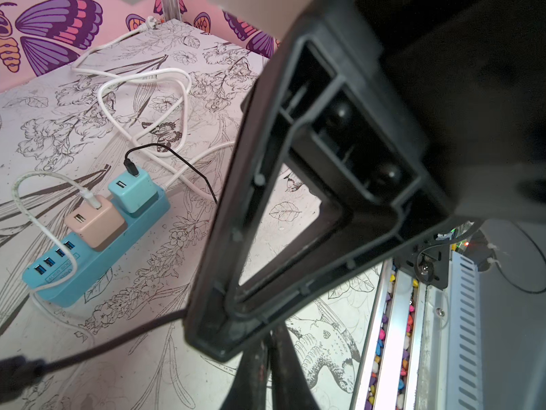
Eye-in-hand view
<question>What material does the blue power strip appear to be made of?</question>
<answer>Plastic</answer>
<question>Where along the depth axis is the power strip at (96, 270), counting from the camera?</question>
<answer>10.4 inches.</answer>
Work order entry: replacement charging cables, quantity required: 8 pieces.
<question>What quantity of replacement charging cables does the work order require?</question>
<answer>The work order requires 8 pieces.</answer>
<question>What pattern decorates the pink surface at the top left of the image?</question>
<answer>The pink surface is decorated with a pattern of butterflies.</answer>
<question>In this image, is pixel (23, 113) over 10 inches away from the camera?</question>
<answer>Yes.</answer>
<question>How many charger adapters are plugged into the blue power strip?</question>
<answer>Two adapters</answer>
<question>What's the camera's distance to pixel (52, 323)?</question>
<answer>9.6 inches.</answer>
